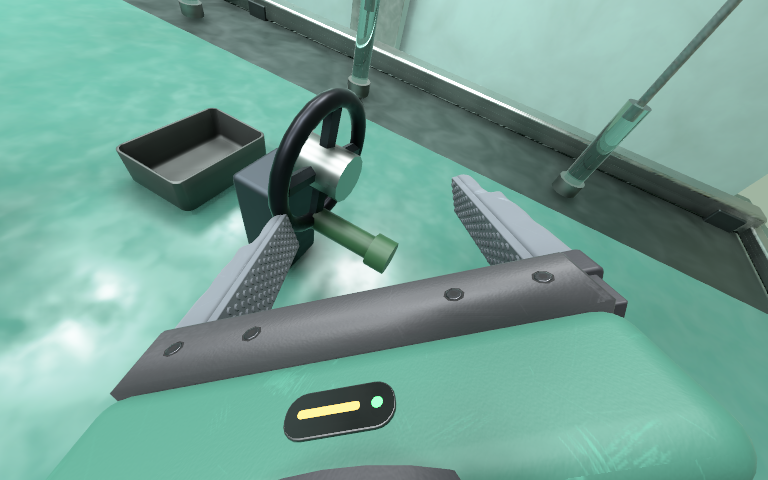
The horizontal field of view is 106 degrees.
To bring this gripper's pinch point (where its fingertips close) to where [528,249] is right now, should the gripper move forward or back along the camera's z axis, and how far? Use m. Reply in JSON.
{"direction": "back", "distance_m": 0.090}

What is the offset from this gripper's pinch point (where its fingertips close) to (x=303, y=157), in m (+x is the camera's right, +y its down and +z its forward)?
(-0.046, -0.038, 0.010)

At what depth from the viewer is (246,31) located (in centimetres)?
66.0

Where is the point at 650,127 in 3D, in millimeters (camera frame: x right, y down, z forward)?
(1722, -727, 1879)

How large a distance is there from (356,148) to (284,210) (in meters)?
0.090

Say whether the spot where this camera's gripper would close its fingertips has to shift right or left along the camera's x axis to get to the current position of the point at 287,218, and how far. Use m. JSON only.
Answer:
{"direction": "left", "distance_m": 0.052}

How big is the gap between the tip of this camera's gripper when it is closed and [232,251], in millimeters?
197

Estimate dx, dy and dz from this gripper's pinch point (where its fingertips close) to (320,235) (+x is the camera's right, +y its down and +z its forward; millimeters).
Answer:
(-67, 12, 159)

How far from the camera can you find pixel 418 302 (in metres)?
0.069

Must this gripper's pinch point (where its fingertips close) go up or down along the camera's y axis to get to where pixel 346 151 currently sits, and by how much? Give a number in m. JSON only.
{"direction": "up", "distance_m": 0.044}

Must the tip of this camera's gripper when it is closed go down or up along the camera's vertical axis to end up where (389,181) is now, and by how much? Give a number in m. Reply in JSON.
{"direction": "up", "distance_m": 0.070}

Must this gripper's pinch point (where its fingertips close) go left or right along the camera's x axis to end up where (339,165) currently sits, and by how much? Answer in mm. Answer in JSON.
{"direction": "left", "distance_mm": 22}

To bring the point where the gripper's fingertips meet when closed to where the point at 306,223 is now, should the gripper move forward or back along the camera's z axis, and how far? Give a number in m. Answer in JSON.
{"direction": "forward", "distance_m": 0.037}

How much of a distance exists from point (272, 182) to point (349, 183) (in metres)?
0.060

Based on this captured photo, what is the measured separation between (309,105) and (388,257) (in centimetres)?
11.4

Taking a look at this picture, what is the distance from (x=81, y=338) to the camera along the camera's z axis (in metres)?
0.231

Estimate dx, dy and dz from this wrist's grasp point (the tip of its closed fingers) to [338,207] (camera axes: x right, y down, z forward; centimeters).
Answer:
(-5.1, -2.5, 19.3)

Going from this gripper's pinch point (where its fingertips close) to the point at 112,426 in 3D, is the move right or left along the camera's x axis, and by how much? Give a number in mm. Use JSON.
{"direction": "left", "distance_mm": 44}

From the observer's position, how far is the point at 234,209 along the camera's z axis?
341 millimetres

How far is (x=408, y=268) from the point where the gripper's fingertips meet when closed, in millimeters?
168
